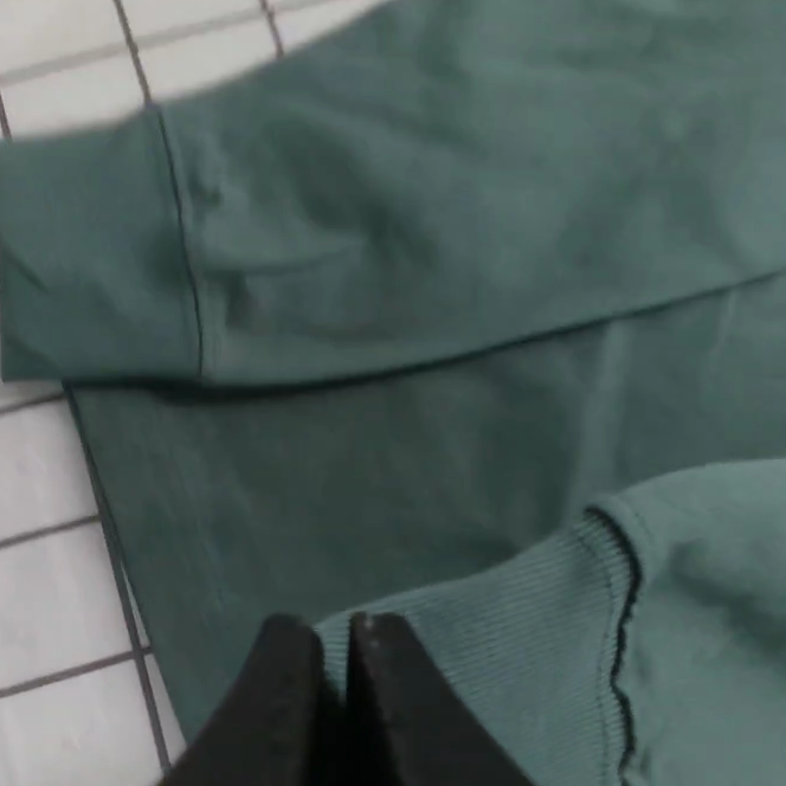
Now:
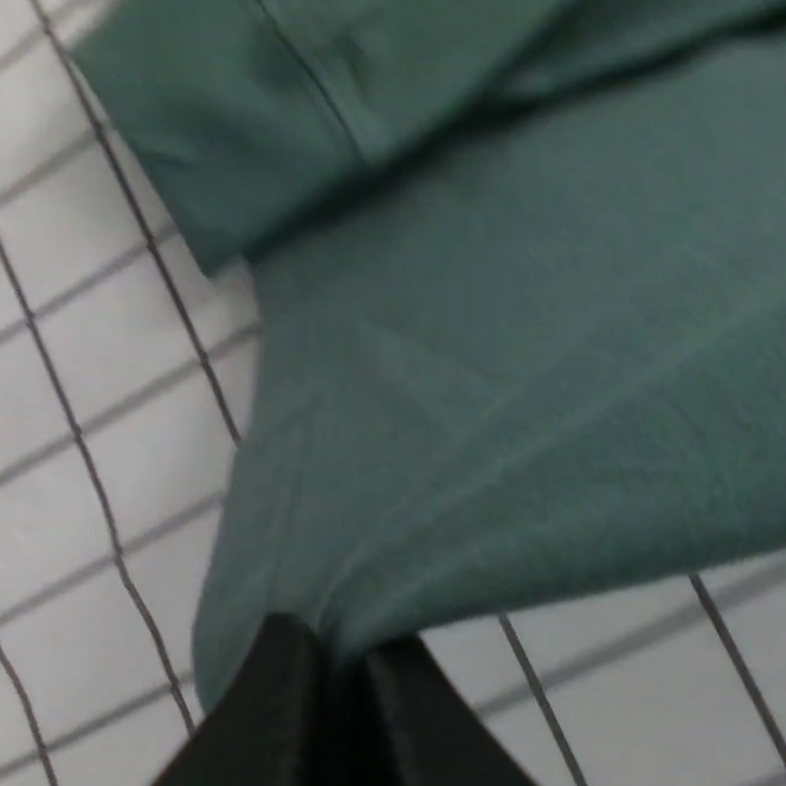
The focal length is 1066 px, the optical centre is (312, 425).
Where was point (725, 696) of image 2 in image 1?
out of view
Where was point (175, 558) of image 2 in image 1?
out of view
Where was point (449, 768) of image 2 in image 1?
on the gripper
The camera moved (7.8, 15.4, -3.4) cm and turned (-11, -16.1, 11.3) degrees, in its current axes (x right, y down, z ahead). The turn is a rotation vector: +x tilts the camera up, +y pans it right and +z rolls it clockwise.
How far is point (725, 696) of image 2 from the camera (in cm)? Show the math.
Match in image 1: out of view, so can't triangulate
Estimated depth ≈ 26.6 cm
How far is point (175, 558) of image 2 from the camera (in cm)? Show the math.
Match in image 1: out of view, so can't triangulate
Estimated depth ≈ 31.9 cm
